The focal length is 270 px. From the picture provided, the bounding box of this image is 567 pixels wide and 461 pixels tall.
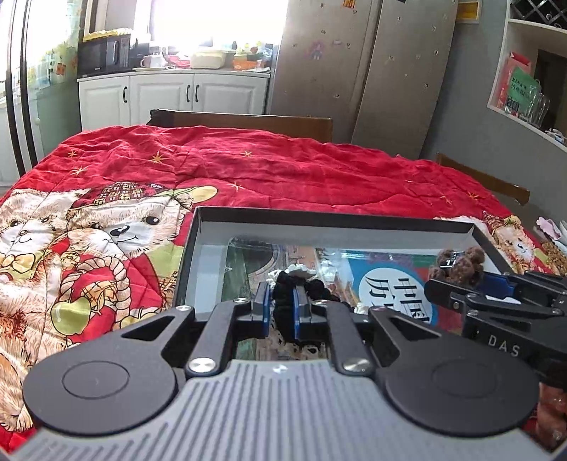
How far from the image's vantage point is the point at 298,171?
36.3 cm

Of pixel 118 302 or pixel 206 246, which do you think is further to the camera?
pixel 206 246

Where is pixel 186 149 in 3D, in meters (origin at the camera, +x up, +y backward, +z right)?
(0.115, -0.370, -0.142)

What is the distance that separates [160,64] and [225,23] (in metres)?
0.60

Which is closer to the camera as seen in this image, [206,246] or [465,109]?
[206,246]

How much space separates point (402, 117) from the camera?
1238 millimetres

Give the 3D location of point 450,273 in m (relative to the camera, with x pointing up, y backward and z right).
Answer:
(-0.038, -0.173, 0.133)

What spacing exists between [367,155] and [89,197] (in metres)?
0.47

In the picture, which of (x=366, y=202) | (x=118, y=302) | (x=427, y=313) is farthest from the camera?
(x=366, y=202)

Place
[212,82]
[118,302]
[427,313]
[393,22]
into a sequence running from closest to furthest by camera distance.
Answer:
[118,302], [427,313], [393,22], [212,82]

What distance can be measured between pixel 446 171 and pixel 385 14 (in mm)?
991

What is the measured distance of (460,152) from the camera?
110.9 cm

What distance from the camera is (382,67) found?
1081 millimetres

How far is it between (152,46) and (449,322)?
7.003 feet

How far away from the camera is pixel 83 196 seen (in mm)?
248

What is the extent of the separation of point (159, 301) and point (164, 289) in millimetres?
11

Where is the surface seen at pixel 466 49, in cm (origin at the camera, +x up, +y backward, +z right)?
(96.5, -92.1, 102.0)

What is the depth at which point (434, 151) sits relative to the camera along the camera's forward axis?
1.31 metres

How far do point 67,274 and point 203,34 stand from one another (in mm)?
2048

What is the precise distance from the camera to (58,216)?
0.22 m

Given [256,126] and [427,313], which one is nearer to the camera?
[427,313]

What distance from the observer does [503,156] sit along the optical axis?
834 millimetres

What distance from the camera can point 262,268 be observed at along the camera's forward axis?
206 mm
